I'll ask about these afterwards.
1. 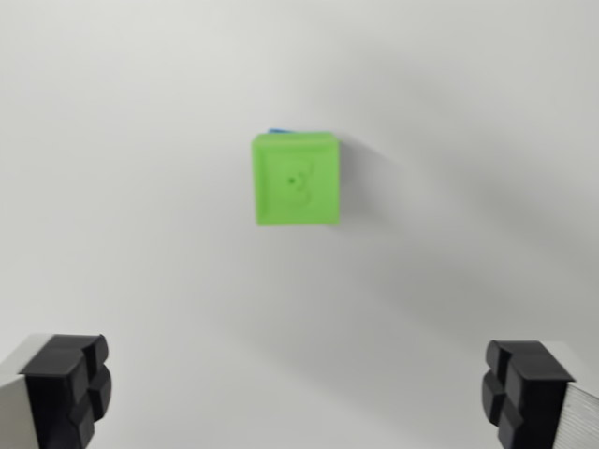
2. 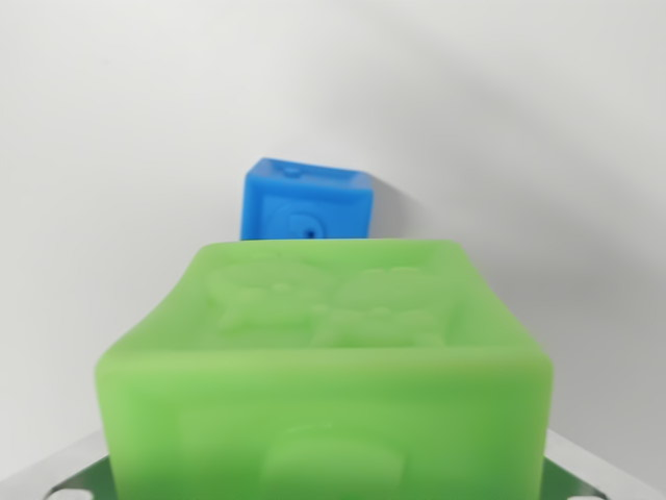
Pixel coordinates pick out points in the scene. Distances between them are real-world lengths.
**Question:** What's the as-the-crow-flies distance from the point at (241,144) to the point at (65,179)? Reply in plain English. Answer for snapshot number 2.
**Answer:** Approximately 9.2 cm.

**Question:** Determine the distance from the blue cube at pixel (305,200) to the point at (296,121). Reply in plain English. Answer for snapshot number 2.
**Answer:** My estimate is 5.8 cm.

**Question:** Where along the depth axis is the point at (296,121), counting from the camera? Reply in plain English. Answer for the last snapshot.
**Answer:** The point at (296,121) sits about 25.9 cm away.

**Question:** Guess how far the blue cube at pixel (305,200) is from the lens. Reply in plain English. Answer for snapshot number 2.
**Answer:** Close to 22.0 cm.

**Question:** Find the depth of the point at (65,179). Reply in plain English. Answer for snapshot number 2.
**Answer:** Approximately 26.8 cm.

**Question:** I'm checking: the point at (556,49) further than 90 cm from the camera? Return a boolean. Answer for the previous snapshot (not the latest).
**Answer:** false

